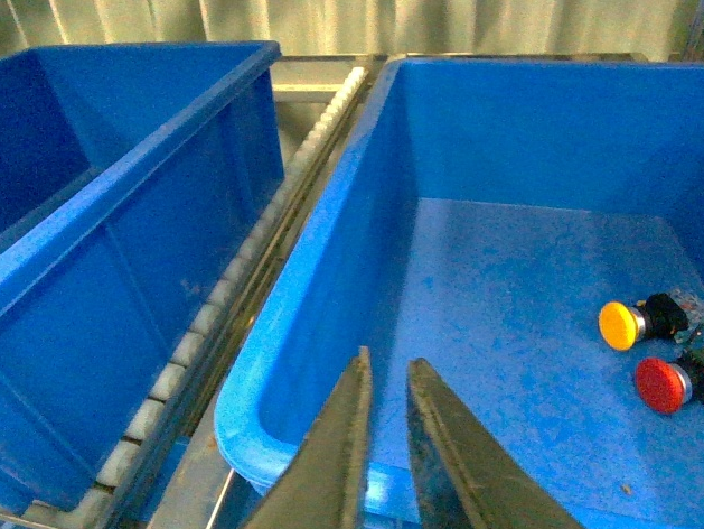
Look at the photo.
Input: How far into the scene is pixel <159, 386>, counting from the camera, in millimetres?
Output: 377 mm
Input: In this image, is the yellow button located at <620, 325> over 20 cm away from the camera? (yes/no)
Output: Yes
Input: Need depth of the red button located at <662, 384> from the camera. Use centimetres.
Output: 31.4 cm
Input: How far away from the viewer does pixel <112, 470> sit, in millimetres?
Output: 320 mm
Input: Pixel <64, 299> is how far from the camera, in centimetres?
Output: 26.5 cm
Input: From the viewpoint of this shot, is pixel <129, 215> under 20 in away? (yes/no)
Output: Yes
